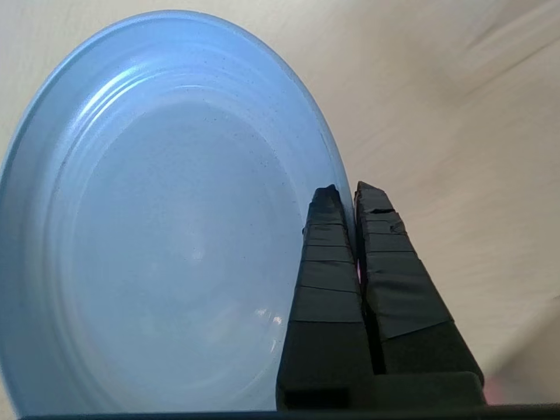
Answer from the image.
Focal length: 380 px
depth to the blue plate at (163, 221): 19.1 centimeters
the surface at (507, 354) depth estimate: 23.9 centimeters
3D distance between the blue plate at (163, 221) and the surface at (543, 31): 39.8 centimeters
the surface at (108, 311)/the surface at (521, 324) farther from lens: the surface at (521, 324)
